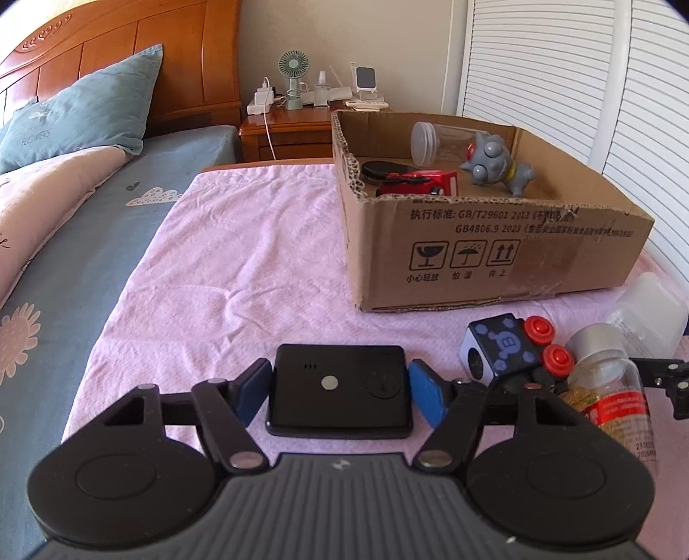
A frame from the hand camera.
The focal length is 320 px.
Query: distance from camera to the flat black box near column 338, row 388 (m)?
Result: ~0.139 meters.
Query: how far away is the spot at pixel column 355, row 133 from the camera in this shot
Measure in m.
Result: ~0.342 meters.
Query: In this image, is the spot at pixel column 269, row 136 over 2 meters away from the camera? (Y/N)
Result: N.
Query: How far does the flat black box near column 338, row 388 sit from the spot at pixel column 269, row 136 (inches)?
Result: ~31.7 inches.
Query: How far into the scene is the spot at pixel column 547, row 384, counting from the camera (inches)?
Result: ~4.9 inches.
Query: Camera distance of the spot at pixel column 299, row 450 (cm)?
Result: ~12.7 centimeters.
